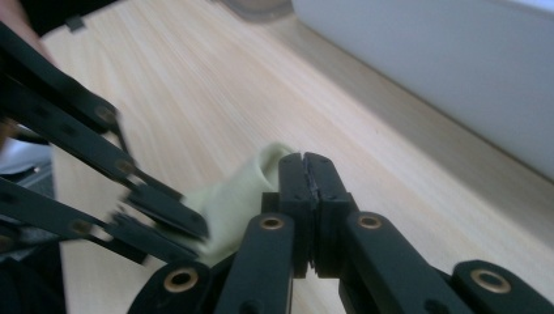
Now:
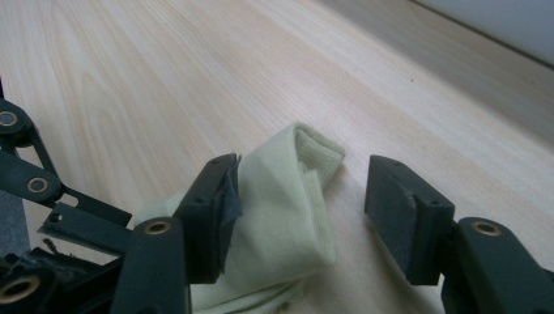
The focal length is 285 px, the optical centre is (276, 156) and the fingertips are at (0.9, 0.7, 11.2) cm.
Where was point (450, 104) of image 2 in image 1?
[402, 150]
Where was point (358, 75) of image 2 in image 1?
[338, 124]
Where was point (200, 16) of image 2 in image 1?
[221, 68]
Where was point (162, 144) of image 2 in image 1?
[180, 161]
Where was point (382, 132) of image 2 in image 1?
[351, 166]
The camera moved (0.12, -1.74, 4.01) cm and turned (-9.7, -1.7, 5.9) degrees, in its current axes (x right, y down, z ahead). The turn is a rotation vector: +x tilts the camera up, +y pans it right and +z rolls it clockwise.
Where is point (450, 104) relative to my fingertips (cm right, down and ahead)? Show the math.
Same point in image 1: (402, 150)
Lens distortion: small
With the camera's turn undone = (402, 150) rotated by (9.7, 1.7, -5.9) degrees = (411, 87)
Parallax in x = 411 - 450 = -39 px
Pixels from centre = 411 - 276 = 135 px
Depth = (focal length * move right - pixels from centre * move ahead) / parallax = (285 * 0.12 - 135 * 4.01) / (-39) = (34.2 - 541.35) / (-39) = -507.15 / (-39) = 13.0 cm
Right of the camera = (x - centre x) * depth / focal length = (450 - 276) * 13.0 / 285 = 7.9 cm
Down from the camera = (y - centre y) * depth / focal length = (104 - 156) * 13.0 / 285 = -2.4 cm
Offset = (right, down, depth) - fingertips = (7.9, -2.4, 13.0) - (0.9, 0.7, 11.2) = (7.0, -3.1, 1.8) cm
If I closed now, would that point be between the fingertips? no
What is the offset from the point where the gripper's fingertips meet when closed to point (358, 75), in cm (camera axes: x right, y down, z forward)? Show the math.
Same point in image 1: (338, 124)
Lens distortion: small
With the camera's turn undone = (338, 124) rotated by (9.7, 1.7, -5.9) degrees = (343, 66)
Parallax in x = 343 - 358 = -15 px
Pixels from centre = 343 - 276 = 67 px
Depth = (focal length * move right - pixels from centre * move ahead) / parallax = (285 * 0.12 - 67 * 4.01) / (-15) = (34.2 - 268.67) / (-15) = -234.47 / (-15) = 15.6 cm
Right of the camera = (x - centre x) * depth / focal length = (358 - 276) * 15.6 / 285 = 4.5 cm
Down from the camera = (y - centre y) * depth / focal length = (75 - 156) * 15.6 / 285 = -4.4 cm
Offset = (right, down, depth) - fingertips = (4.5, -4.4, 15.6) - (0.9, 0.7, 11.2) = (3.6, -5.1, 4.4) cm
If I closed now, would that point be between the fingertips? no
